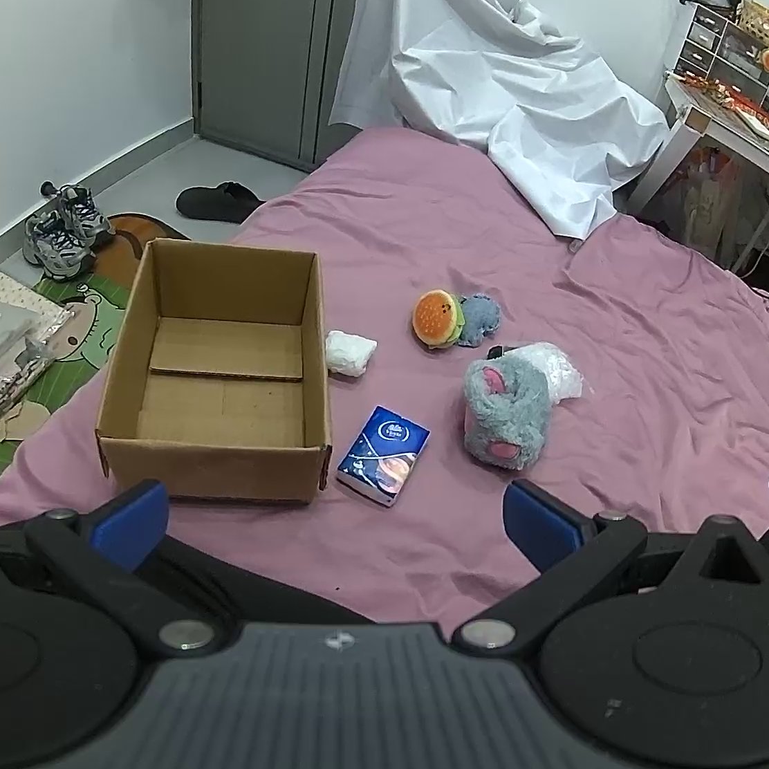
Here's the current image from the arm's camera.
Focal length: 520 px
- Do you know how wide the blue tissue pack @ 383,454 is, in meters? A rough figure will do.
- Around 0.05 m
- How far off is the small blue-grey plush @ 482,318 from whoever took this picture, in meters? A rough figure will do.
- Around 0.50 m
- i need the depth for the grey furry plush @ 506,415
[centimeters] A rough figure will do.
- Around 38 cm
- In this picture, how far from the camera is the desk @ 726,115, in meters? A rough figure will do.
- Around 0.62 m
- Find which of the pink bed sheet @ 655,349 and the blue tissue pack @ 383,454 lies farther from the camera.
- The pink bed sheet
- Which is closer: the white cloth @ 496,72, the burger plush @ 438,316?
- The burger plush
